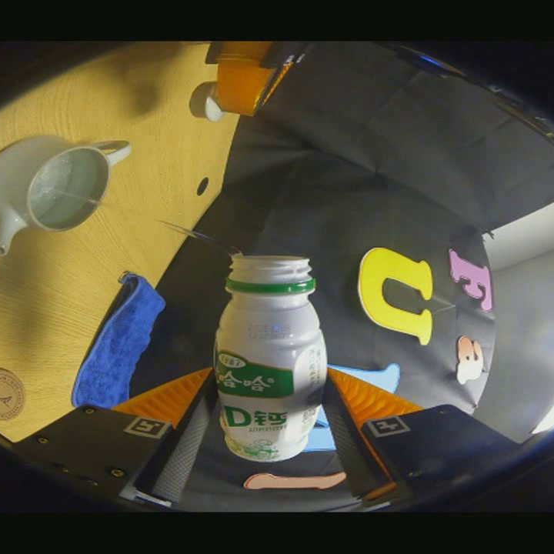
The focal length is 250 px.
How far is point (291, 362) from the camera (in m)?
0.111
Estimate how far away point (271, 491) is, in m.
0.382
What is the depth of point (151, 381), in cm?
46.3
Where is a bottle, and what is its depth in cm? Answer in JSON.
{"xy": [269, 348], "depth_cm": 11.0}
